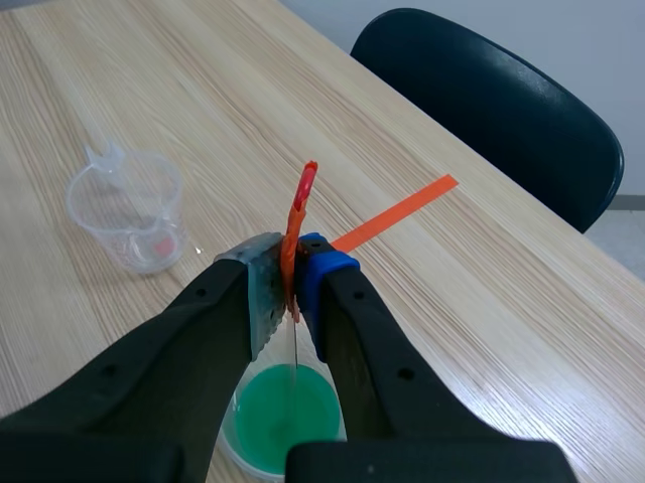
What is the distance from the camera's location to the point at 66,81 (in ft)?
1.765

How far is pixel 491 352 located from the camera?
367 millimetres

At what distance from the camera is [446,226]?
1.465 ft

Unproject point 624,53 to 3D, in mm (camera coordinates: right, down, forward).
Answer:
(731, -460, 960)

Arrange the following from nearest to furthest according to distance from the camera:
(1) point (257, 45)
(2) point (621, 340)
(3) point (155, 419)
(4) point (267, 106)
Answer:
(3) point (155, 419) → (2) point (621, 340) → (4) point (267, 106) → (1) point (257, 45)

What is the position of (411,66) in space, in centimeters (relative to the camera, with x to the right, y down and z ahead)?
(12.4, -25.9, 58.6)

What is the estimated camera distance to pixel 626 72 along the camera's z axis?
1003mm

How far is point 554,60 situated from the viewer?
0.963 meters

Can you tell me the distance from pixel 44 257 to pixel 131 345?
1.314ft

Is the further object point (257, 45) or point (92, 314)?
point (257, 45)

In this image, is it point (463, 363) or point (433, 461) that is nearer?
point (433, 461)

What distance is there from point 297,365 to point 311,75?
440 mm

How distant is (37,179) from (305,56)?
40.6 cm

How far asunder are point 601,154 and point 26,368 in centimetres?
62.1

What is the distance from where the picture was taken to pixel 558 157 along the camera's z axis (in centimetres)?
48.5

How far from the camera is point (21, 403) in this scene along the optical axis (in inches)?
12.24

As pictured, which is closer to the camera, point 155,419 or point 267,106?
point 155,419

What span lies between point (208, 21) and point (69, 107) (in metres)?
0.275

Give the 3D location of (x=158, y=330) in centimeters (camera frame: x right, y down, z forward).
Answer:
(-3.2, 1.7, 7.5)

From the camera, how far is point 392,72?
23.75 inches

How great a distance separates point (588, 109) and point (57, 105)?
67.2 centimetres

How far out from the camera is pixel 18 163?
17.73 inches

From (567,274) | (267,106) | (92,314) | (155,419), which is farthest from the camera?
(267,106)
